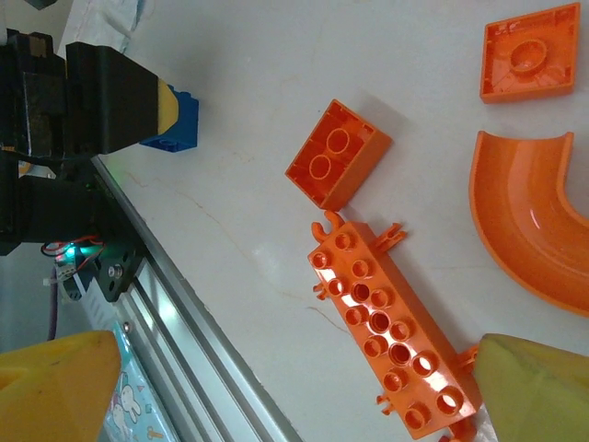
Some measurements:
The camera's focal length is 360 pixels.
[request] Give the depth of pixel (90, 238) relative to the camera. Answer in m. Roughly is fine. Digits only.
[reply] 0.35
[request] How far into the scene is pixel (320, 378), counting from the camera (m)? Roughly is fine. Digits only.
[reply] 0.20
[request] Please identify which of pixel (366, 112) and pixel (128, 354) is nearest the camera.
[reply] pixel (366, 112)
[request] Camera distance of pixel (572, 20) (m)? Roughly is fine. Digits only.
[reply] 0.14
[request] quick check: pixel (433, 86) or pixel (155, 109) closer to cam?
[reply] pixel (433, 86)
[request] Measure pixel (90, 238) to pixel (366, 112), straight line. Answer in m. Roughly is fine. Digits only.
[reply] 0.29
